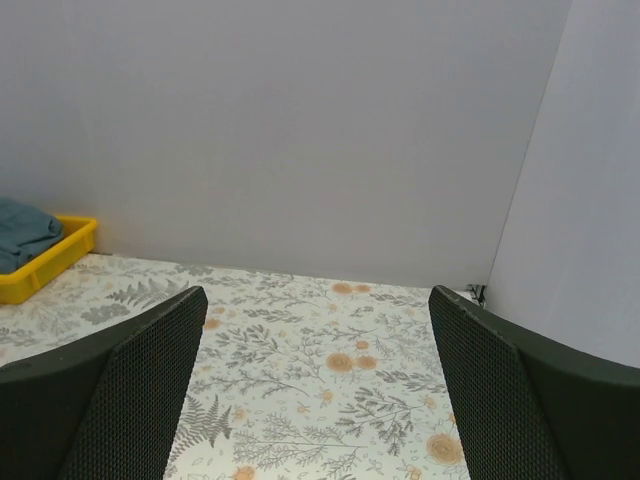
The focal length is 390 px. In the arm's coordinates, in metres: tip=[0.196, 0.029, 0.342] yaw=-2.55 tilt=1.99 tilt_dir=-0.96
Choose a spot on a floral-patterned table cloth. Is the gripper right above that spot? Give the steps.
Floral-patterned table cloth: at (318, 379)
Going straight down, the gripper lands: below the image
Error right in the image ≈ 0.014 m
Error up in the image ≈ 0.287 m
Image right, in the arm's axes = (cos(yaw), sin(yaw)) = (cos(-2.55), sin(-2.55)) = (-0.830, -0.558)
Image up, in the arm's axes = (-sin(yaw), cos(yaw)) = (0.558, -0.830)
Move = error right · image right + error up · image up = 0.014 · (-0.830, -0.558) + 0.287 · (0.558, -0.830) = (0.149, -0.246) m
Target = tip + move = (0.196, 0.029) + (0.149, -0.246) = (0.345, -0.217) m
Length of the move = √(0.149² + (-0.246)²) = 0.288 m
Lined up (within 0.02 m)? 0.288 ≥ 0.02, so no
